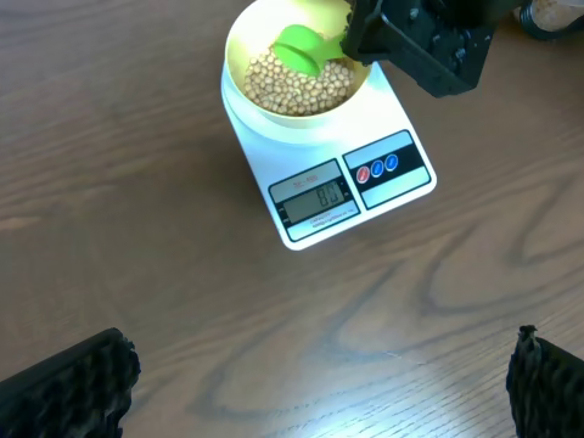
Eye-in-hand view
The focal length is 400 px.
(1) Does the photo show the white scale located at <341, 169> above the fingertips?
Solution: yes
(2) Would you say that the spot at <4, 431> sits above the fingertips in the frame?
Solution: no
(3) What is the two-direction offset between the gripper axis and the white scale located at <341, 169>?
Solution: 0.5 in to the right / 1.8 in down
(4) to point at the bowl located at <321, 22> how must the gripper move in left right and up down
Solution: 0.2 in to the left / 3.0 in up
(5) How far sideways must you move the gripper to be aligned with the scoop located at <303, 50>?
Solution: 0.7 in to the left
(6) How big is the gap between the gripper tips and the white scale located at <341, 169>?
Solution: 10.7 in
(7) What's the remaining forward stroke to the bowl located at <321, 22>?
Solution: 12.4 in
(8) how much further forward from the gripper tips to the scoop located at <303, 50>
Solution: 10.4 in
